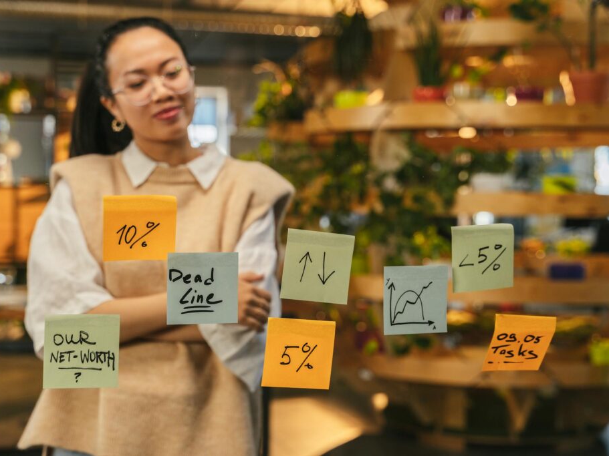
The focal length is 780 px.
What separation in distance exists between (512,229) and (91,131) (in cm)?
74

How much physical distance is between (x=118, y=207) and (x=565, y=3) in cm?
312

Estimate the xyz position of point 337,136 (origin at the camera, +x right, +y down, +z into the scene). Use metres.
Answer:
(0.17, -0.47, 4.04)

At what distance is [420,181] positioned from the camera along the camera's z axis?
3575 mm

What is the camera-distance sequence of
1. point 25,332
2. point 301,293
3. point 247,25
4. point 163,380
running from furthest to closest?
point 247,25 → point 25,332 → point 163,380 → point 301,293

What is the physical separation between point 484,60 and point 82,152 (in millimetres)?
2872

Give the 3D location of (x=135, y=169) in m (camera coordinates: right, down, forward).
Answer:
(-0.28, -0.10, 1.27)

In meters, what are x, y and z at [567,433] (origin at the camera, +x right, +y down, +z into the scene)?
(1.33, 1.04, 3.97)

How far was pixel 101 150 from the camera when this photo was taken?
1387 millimetres

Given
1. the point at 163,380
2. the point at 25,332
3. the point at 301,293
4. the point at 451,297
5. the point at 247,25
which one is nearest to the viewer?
the point at 301,293

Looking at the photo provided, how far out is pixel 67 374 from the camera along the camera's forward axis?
41.4 inches

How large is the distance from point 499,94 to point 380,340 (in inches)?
61.6

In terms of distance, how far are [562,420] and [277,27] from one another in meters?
5.24

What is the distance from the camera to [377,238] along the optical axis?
355 cm

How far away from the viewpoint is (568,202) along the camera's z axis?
352cm

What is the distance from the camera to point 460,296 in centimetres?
317

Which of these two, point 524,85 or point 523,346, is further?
point 524,85

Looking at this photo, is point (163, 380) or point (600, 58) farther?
point (600, 58)

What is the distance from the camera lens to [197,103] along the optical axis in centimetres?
132

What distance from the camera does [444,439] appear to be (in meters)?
3.88

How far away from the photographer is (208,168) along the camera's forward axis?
4.19 ft

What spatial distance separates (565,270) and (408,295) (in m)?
2.66
